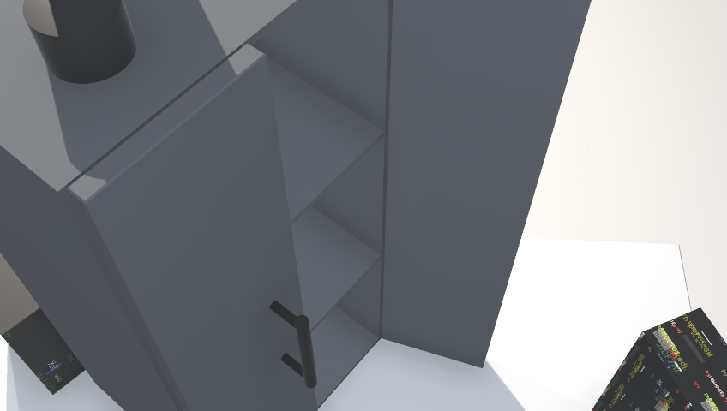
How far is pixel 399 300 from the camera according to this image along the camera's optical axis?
0.889m

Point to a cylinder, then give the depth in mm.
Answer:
(81, 38), 400 mm

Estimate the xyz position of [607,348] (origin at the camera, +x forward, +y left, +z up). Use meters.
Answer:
(0.978, -0.288, -0.169)

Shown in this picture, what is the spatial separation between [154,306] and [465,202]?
30.8 cm

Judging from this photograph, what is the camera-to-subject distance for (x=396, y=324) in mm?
940

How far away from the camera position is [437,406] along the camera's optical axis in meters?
0.939

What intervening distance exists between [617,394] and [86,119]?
2.100ft

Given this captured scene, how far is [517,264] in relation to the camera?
1042mm

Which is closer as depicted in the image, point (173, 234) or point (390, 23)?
point (173, 234)

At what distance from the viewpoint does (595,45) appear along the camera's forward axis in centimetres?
213.3

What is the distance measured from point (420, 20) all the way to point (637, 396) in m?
0.466

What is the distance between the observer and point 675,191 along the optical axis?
73.96 inches

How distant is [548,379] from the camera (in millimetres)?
956

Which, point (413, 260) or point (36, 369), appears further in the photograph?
point (36, 369)

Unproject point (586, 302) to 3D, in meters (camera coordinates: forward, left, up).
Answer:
(1.011, -0.273, -0.119)

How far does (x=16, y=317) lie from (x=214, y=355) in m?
0.334

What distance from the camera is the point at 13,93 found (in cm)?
42.1

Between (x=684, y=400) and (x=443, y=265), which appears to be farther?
(x=443, y=265)
